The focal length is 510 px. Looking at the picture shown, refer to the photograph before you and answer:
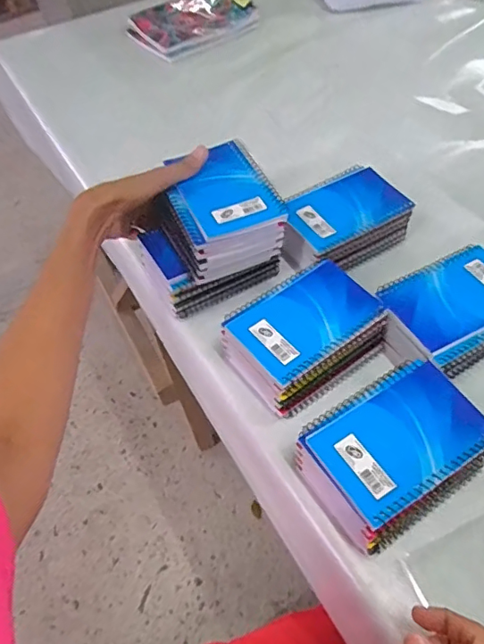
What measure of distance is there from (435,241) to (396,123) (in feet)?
0.821

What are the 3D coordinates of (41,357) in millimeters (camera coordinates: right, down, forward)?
(-153, 27, 387)

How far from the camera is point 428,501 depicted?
41.7 centimetres

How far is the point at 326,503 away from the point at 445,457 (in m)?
0.103

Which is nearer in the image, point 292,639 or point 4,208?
point 292,639

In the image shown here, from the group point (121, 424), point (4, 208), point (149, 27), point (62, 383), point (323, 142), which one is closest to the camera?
point (62, 383)

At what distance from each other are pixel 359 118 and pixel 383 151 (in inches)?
2.72

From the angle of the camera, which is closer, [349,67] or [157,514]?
[349,67]

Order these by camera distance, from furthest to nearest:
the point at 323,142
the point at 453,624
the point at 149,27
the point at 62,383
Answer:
the point at 149,27, the point at 323,142, the point at 62,383, the point at 453,624

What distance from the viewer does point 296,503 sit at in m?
0.450

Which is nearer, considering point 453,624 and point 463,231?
point 453,624

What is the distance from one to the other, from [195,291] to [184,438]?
2.657 ft

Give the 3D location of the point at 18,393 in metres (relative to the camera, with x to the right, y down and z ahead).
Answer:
(-0.162, 0.052, 0.368)

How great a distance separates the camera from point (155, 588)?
1086mm

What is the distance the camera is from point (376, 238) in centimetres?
55.5

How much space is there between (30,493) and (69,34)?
2.663ft

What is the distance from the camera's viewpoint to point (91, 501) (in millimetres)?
1189

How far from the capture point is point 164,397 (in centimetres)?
117.3

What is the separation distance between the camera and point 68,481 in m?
1.210

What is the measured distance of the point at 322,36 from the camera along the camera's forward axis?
83.0 cm

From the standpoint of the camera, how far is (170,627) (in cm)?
104.1

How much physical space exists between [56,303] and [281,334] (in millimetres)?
193

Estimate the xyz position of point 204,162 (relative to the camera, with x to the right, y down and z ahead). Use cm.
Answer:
(-3.7, -15.6, 49.8)
